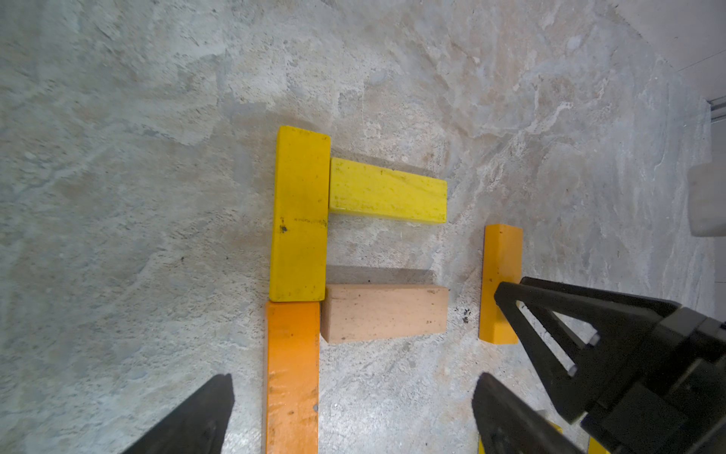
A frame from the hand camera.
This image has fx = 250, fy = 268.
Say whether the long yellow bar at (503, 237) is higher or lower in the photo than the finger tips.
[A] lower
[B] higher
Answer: B
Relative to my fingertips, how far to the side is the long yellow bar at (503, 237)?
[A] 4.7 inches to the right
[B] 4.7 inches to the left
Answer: A
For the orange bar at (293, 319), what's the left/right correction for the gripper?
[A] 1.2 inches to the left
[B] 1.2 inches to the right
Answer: A
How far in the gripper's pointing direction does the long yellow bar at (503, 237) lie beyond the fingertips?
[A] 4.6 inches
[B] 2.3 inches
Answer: A
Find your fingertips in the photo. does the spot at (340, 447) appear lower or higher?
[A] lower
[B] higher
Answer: A
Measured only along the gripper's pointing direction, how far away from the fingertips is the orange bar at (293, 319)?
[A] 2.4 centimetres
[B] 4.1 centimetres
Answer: B
